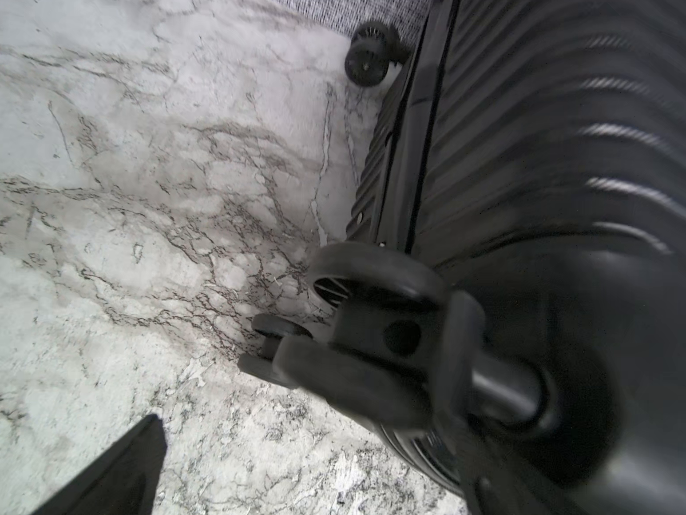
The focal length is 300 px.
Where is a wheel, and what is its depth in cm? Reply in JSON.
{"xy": [366, 62], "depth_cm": 33.9}
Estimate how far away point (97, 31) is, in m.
0.297
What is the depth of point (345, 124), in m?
0.343
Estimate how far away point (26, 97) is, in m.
0.263
